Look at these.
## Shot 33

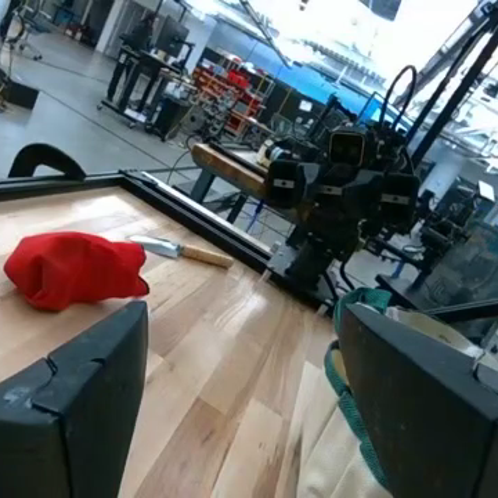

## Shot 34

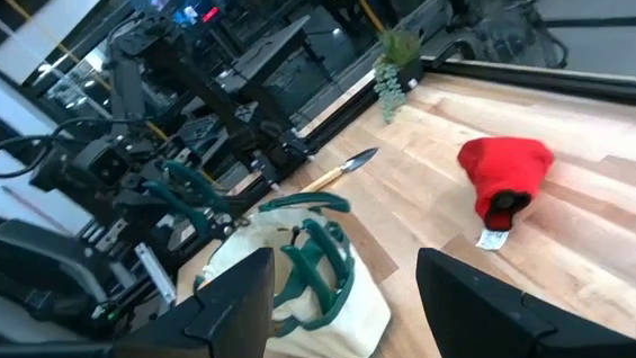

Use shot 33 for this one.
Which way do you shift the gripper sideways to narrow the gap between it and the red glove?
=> left
